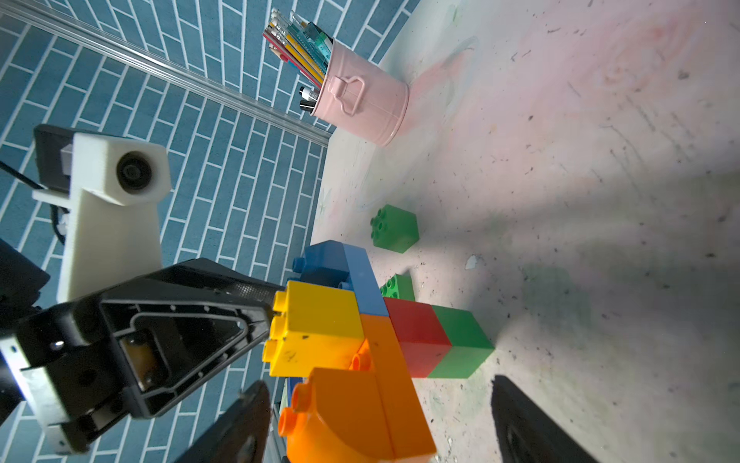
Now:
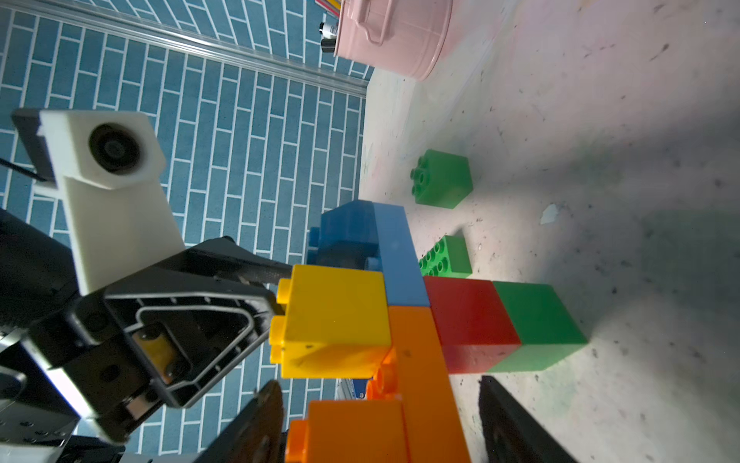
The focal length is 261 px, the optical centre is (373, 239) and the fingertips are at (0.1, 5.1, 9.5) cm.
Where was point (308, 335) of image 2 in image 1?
[306, 328]
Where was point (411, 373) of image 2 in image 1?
[380, 356]
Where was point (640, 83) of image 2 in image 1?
[520, 186]
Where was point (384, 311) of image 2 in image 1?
[357, 316]
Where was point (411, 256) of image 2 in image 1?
[374, 283]
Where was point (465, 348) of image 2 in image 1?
[414, 346]
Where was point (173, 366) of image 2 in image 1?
[151, 373]
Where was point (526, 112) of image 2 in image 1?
[457, 189]
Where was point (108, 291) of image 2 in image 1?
[105, 295]
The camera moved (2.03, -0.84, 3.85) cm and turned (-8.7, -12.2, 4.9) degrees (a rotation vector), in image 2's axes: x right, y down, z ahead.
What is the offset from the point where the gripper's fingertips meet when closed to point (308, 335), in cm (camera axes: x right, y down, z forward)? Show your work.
In image 1: (306, 328)
Lens distortion: small
Corrected for the turn = (306, 328) rotated by (8.7, 12.2, -4.9) degrees = (370, 286)
Parallax in x = 370 - 308 = 62 px
Pixels from centre = 370 - 373 = -3 px
Depth = (focal length × move right - pixels from centre × move ahead) / parallax = (261 × 2.03 - (-3) × 3.85) / 62 = (529.83 - (-11.55)) / 62 = 541.38 / 62 = 8.7 cm
Right of the camera ≈ -2.2 cm
Down from the camera ≈ 3.0 cm
Offset = (right, down, depth) - fingertips = (-2.2, 3.0, 8.7) - (0.1, 5.1, 9.5) = (-2.3, -2.1, -0.8) cm
Between the fingers? no
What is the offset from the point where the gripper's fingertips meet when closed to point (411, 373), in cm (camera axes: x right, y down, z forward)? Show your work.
In image 1: (380, 356)
Lens distortion: small
Corrected for the turn = (380, 356) rotated by (8.7, 12.2, -4.9) degrees = (443, 311)
Parallax in y = 311 - 373 = -62 px
Pixels from centre = 311 - 239 = 72 px
Depth = (focal length × move down - pixels from centre × move ahead) / parallax = (261 × (-0.84) - 72 × 3.85) / (-62) = (-219.24 - 277.2) / (-62) = -496.44 / (-62) = 8.0 cm
Right of the camera ≈ 1.2 cm
Down from the camera ≈ 3.8 cm
Offset = (right, down, depth) - fingertips = (1.2, 3.8, 8.0) - (0.1, 5.1, 9.5) = (1.1, -1.3, -1.5) cm
Between the fingers? no
